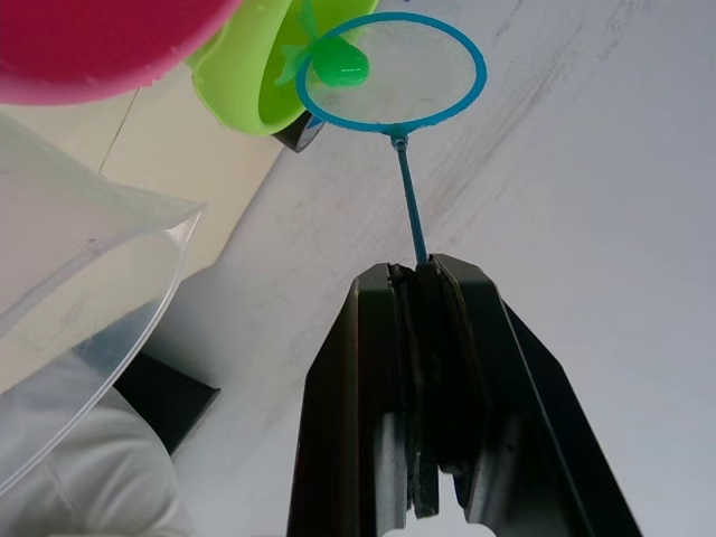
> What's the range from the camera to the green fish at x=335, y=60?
approx. 188 millimeters
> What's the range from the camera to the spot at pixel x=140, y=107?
approx. 287 millimeters
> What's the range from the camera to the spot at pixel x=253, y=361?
approx. 806 millimeters
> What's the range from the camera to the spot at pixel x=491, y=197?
approx. 636 millimeters
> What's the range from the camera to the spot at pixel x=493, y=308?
approx. 69 millimeters
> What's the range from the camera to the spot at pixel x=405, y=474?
approx. 64 millimeters
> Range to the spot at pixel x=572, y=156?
approx. 604 millimeters
